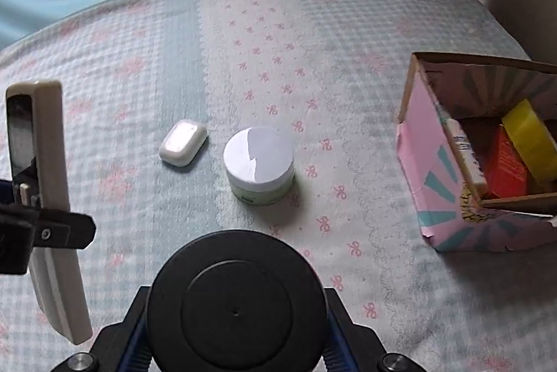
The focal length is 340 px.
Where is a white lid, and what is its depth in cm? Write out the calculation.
Position in the image: (257, 157)
Opposite edges: (223, 159), (293, 159)
Apparent size = 293 - 223 = 70 px
True size ≈ 6.8 cm
Depth = focal length × true size / apparent size = 340 × 6.8 / 70 = 33.0 cm
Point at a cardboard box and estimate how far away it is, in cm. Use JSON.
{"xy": [473, 87], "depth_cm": 29.4}
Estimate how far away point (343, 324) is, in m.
0.090
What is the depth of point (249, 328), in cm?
8.9
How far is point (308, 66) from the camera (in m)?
0.422
